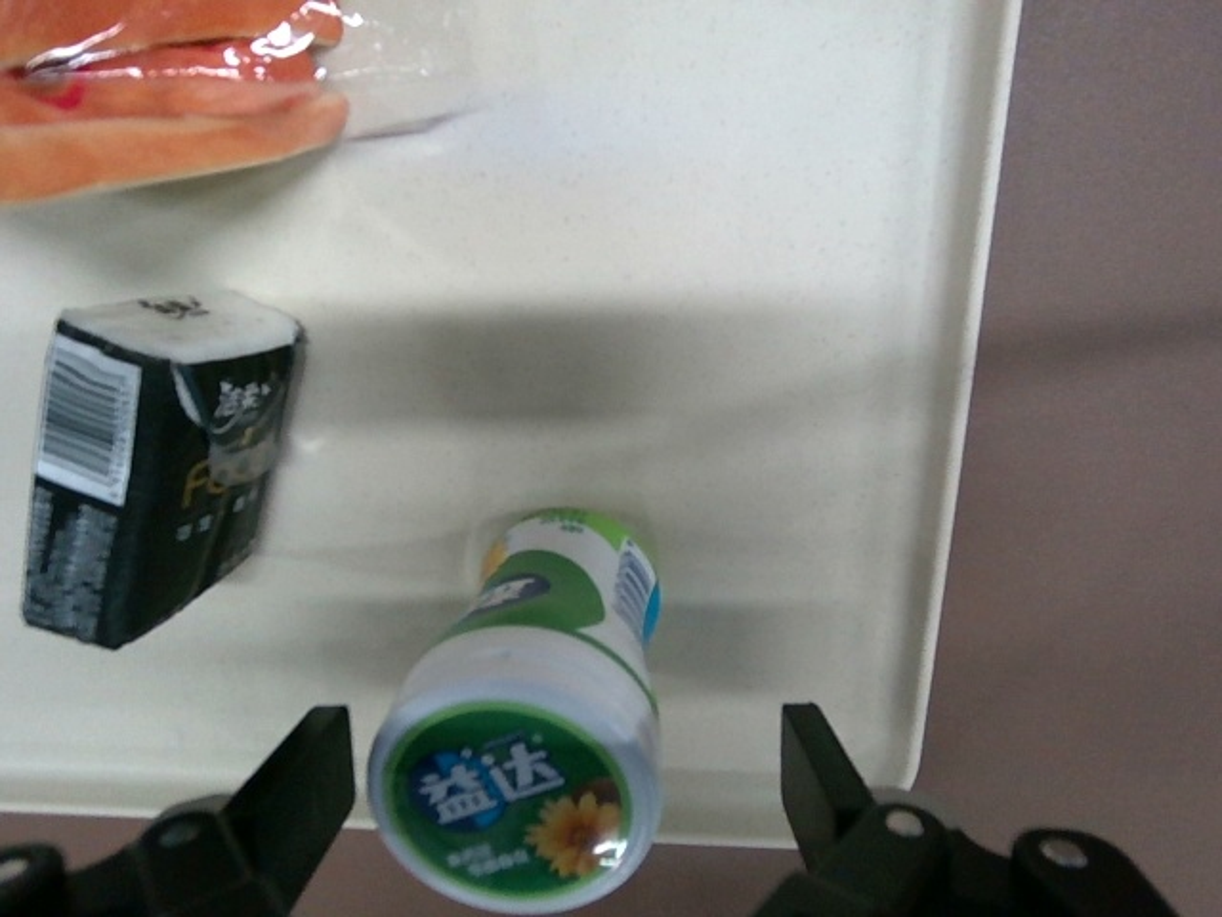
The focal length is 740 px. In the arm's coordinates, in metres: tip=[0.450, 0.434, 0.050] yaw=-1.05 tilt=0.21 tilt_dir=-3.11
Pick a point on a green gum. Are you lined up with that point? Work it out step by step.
Green gum: pixel (520, 774)
Spot straight below the gripper: (573, 712)
Gap right in the image ≈ -0.004 m
Gap up in the image ≈ 0.007 m (as if seen from straight overhead; perspective puts the point's pixel below the landing spot)
Image right, in the arm's axes = (cos(yaw), sin(yaw)) = (cos(-1.05), sin(-1.05)) = (0.498, -0.867)
Image up, in the arm's axes = (-sin(yaw), cos(yaw)) = (0.867, 0.498)
Move = gap right × image right + gap up × image up = -0.004 × (0.498, -0.867) + 0.007 × (0.867, 0.498) = (0.004, 0.007) m
New position = tip + move = (0.450, 0.434) + (0.004, 0.007) = (0.454, 0.441) m
Distance to move = √(0.004² + 0.007²) = 0.008 m
Lined up (within 0.02 m)? 0.008 < 0.02, so yes
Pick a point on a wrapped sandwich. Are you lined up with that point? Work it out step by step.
Wrapped sandwich: pixel (170, 86)
Spot straight below the gripper: (573, 712)
Gap right in the image ≈ -0.070 m
Gap up in the image ≈ 0.124 m
Image right, in the arm's axes = (cos(yaw), sin(yaw)) = (cos(-1.05), sin(-1.05)) = (0.498, -0.867)
Image up, in the arm's axes = (-sin(yaw), cos(yaw)) = (0.867, 0.498)
Move = gap right × image right + gap up × image up = -0.070 × (0.498, -0.867) + 0.124 × (0.867, 0.498) = (0.073, 0.122) m
New position = tip + move = (0.450, 0.434) + (0.073, 0.122) = (0.523, 0.556) m
Distance to move = √(0.073² + 0.122²) = 0.142 m
Lined up (within 0.02 m)? 0.142 ≥ 0.02, so no
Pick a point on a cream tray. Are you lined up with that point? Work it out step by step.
Cream tray: pixel (766, 287)
Spot straight below the gripper: (573, 712)
Gap right in the image ≈ 0.043 m
Gap up in the image ≈ 0.083 m
Image right, in the arm's axes = (cos(yaw), sin(yaw)) = (cos(-1.05), sin(-1.05)) = (0.498, -0.867)
Image up, in the arm's axes = (-sin(yaw), cos(yaw)) = (0.867, 0.498)
Move = gap right × image right + gap up × image up = 0.043 × (0.498, -0.867) + 0.083 × (0.867, 0.498) = (0.093, 0.004) m
New position = tip + move = (0.450, 0.434) + (0.093, 0.004) = (0.543, 0.438) m
Distance to move = √(0.093² + 0.004²) = 0.093 m
Lined up (within 0.02 m)? 0.093 ≥ 0.02, so no
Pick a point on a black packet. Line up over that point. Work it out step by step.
Black packet: pixel (155, 469)
Spot straight below the gripper: (573, 712)
Gap right in the image ≈ -0.087 m
Gap up in the image ≈ 0.052 m
Image right, in the arm's axes = (cos(yaw), sin(yaw)) = (cos(-1.05), sin(-1.05)) = (0.498, -0.867)
Image up, in the arm's axes = (-sin(yaw), cos(yaw)) = (0.867, 0.498)
Move = gap right × image right + gap up × image up = -0.087 × (0.498, -0.867) + 0.052 × (0.867, 0.498) = (0.002, 0.101) m
New position = tip + move = (0.450, 0.434) + (0.002, 0.101) = (0.452, 0.535) m
Distance to move = √(0.002² + 0.101²) = 0.101 m
Lined up before moving (within 0.02 m)? 0.101 ≥ 0.02, so no
